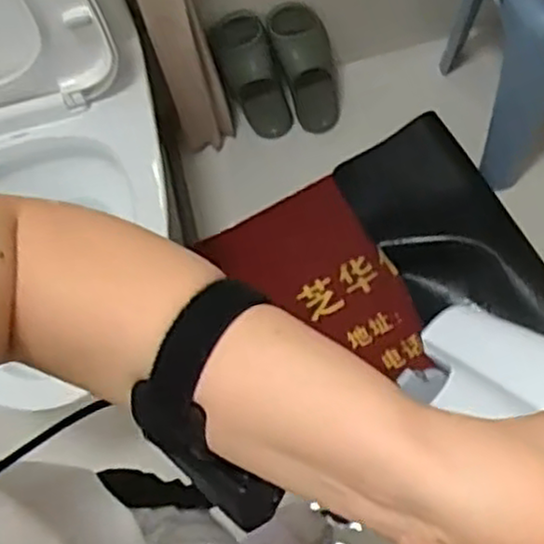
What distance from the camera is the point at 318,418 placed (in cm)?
27.9

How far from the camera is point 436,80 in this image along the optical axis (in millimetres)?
1575

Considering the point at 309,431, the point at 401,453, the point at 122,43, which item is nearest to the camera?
the point at 401,453

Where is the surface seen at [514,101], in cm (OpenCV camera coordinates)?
(44.7, -31.7, 129.4)

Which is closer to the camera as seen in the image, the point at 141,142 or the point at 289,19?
the point at 141,142

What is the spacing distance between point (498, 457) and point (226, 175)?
1.430 m

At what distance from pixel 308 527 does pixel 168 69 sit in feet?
2.942

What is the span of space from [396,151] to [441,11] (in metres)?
0.325

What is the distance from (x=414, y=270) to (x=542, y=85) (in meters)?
0.428

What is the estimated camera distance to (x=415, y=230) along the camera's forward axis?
57.87 inches

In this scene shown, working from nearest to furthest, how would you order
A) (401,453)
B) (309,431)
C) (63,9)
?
(401,453), (309,431), (63,9)

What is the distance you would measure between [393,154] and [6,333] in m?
1.269

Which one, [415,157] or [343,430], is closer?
[343,430]

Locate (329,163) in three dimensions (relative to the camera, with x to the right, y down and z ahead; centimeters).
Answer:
(12.7, -23.8, 160.3)

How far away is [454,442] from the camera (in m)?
0.258

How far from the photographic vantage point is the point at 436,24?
5.088ft

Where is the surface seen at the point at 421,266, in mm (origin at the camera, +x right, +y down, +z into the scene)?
(292, -10, 1416)

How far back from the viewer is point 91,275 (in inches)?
12.58

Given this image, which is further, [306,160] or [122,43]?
[306,160]

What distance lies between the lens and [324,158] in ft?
5.287

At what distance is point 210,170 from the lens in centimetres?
163.9

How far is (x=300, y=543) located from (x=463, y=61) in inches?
41.66

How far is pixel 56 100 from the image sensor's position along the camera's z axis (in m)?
1.181
